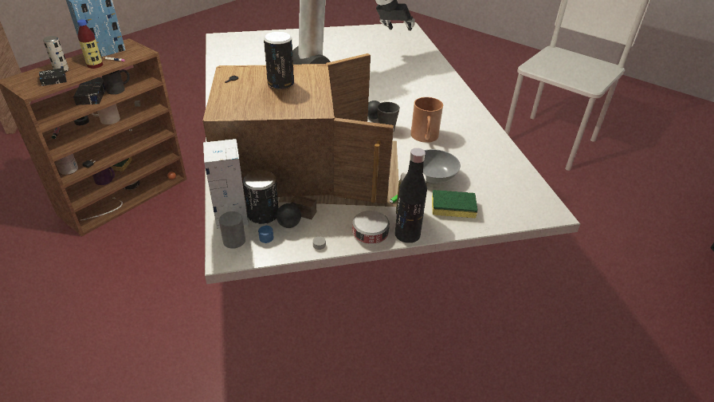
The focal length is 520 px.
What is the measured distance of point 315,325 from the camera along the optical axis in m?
1.975

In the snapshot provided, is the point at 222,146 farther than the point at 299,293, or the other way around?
the point at 299,293

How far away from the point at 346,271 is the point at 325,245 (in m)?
1.034

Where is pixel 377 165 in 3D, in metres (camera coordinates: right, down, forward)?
(0.046, -0.081, 1.184)

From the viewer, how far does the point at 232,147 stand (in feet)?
3.723

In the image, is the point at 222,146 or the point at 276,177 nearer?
the point at 222,146

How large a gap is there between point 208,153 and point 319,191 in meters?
0.306

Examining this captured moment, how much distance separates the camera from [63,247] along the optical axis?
2249 millimetres

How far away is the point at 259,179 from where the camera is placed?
1.180 metres

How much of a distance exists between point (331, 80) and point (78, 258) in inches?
57.91

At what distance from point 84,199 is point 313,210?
1502mm

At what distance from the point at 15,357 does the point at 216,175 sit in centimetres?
129.5

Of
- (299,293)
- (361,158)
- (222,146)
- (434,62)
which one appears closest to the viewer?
(222,146)

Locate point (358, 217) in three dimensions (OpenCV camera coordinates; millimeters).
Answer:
(3, 38, 1204)

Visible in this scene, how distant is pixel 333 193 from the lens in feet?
4.323

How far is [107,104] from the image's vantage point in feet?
6.993

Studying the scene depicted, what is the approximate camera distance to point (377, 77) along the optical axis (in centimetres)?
183.5

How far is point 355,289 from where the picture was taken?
2.117 metres

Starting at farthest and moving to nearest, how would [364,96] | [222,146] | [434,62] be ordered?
[434,62], [364,96], [222,146]

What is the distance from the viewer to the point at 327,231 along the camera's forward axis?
121.5 centimetres

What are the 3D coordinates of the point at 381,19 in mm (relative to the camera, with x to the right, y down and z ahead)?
(86, -638, 1830)

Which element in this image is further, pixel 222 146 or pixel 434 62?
pixel 434 62

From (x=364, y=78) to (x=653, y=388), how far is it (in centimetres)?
145.7
